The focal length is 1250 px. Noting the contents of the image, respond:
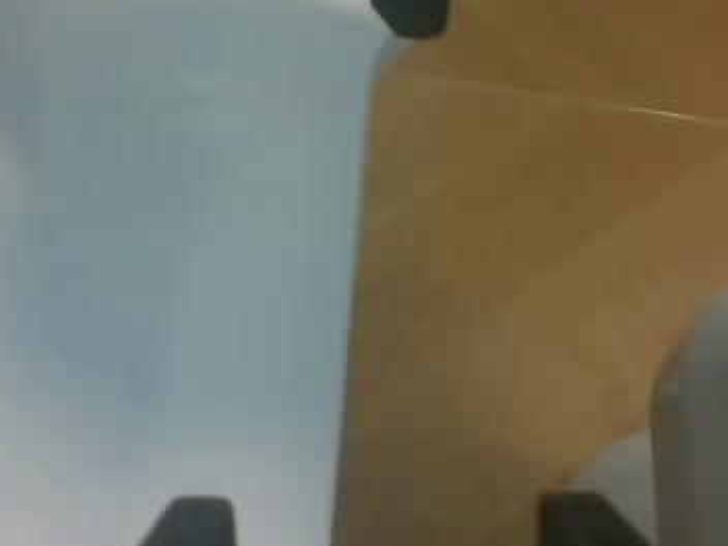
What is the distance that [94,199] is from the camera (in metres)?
0.297

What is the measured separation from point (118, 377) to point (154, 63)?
0.085 m

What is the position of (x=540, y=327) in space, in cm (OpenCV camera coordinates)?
(14.4, 4.5, 103.3)

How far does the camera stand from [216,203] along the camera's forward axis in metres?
0.301

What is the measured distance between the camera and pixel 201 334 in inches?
11.25

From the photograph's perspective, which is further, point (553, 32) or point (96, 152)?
point (553, 32)

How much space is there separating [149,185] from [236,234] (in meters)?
0.025

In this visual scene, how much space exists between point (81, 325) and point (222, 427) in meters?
0.039

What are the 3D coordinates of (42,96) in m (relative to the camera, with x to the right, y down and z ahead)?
(-0.079, -0.044, 0.307)

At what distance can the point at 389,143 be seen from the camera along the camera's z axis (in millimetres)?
1092

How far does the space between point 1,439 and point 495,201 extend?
0.841 meters

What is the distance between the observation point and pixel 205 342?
0.285m

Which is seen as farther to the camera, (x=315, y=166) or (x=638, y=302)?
(x=638, y=302)

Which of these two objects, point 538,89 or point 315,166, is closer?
point 315,166

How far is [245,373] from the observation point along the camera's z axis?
0.283 metres

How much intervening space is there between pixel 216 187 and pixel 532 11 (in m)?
0.935

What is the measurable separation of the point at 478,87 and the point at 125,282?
0.878 metres

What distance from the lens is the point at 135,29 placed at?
1.050ft

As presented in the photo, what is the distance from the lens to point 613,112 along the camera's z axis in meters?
1.146

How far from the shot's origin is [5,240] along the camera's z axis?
289 mm

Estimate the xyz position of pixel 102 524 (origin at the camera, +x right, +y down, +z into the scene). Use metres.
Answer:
(-0.054, 0.052, 0.264)
